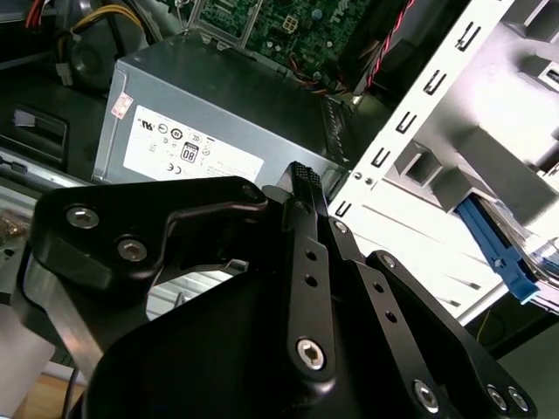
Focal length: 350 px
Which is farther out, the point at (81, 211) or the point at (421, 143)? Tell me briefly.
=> The point at (421, 143) is further away.
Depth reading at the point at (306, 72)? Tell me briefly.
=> 30.8 centimeters.
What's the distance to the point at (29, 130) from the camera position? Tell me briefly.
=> Close to 20.7 centimeters.
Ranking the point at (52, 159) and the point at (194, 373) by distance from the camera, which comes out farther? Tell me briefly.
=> The point at (52, 159), by depth.
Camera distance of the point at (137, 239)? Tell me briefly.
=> Somewhere near 7.5 centimeters.
